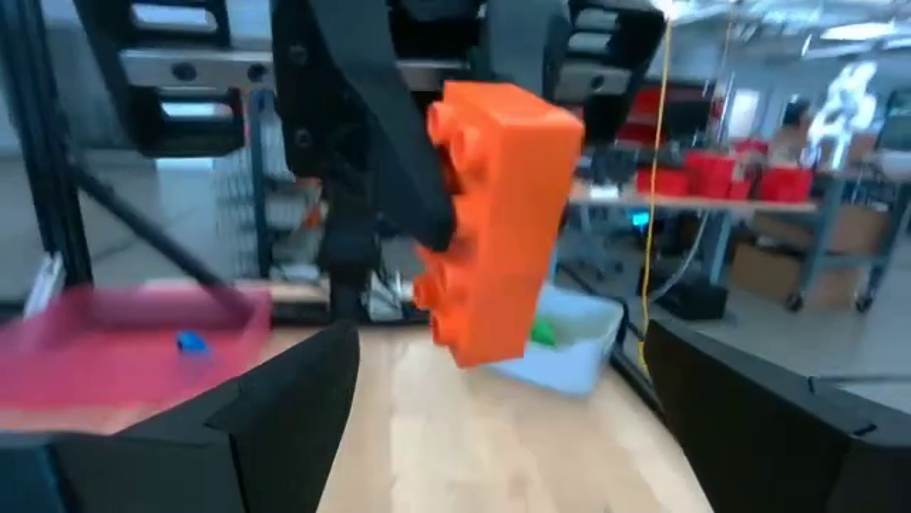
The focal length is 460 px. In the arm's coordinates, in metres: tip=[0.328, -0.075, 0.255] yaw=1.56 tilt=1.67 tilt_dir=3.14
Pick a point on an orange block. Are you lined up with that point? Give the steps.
Orange block: at (507, 137)
Going straight down, the gripper lands at: (502, 336)
Gap right in the image ≈ -0.003 m
Gap up in the image ≈ -0.006 m, after correcting for the viewing angle (in raw pixels, the point is above the landing spot)
Image right, in the arm's axes = (cos(yaw), sin(yaw)) = (cos(1.56), sin(1.56)) = (0.011, 1.000)
Image up, in the arm's axes = (-sin(yaw), cos(yaw)) = (-1.000, 0.011)
Move = gap right × image right + gap up × image up = -0.003 × (0.011, 1.000) + (-0.006) × (-1.000, 0.011) = (0.006, -0.003) m
Goal = tip + move = (0.328, -0.075) + (0.006, -0.003) = (0.334, -0.078) m
Distance to move = √(0.006² + (-0.003)²) = 0.007 m
Lined up (within 0.02 m)? 0.007 < 0.02, so yes
